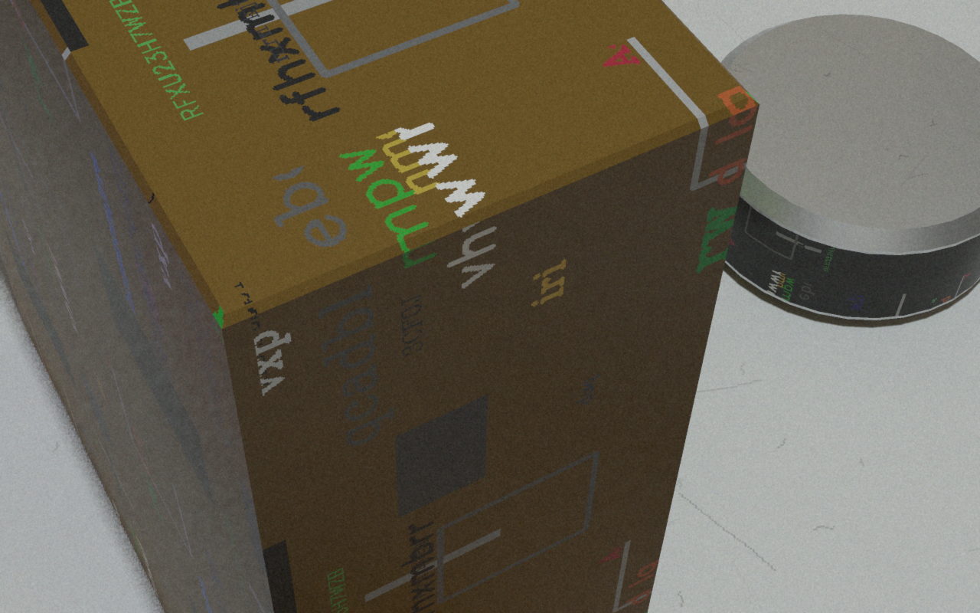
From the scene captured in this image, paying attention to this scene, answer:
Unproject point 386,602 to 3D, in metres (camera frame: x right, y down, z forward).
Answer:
(-0.013, 0.038, 0.202)

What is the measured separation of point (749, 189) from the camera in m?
0.39

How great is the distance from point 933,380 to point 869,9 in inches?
5.46

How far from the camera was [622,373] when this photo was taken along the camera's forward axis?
19.0 centimetres

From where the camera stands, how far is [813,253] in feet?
1.27

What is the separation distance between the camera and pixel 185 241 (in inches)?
5.88

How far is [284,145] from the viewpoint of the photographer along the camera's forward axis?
157 millimetres

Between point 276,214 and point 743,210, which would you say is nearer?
point 276,214

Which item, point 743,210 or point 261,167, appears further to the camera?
point 743,210

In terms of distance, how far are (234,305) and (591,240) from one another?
4.1cm

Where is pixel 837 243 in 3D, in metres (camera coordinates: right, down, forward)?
(0.085, -0.015, 0.383)

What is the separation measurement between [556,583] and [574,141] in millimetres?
88

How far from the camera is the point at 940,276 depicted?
394 mm

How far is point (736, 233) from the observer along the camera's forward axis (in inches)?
15.86

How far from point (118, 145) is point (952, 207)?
0.27 m

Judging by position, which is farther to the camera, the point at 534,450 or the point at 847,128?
the point at 847,128

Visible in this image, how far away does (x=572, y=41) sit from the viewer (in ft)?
0.55
